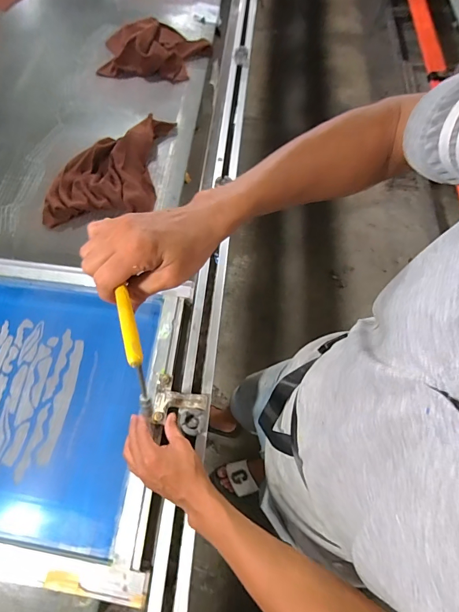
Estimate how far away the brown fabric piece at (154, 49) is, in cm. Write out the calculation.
Edge pixels: (106, 45), (211, 53)
Actual span ≈ 31.7 cm
Span in pixels = sqrt((211 - 106)^2 + (53 - 45)^2) = 105 px
Focal length ≈ 350 px
Distance from the camera = focal length * actual span / span in pixels = 350 * 31.7 / 105 = 105.7 cm
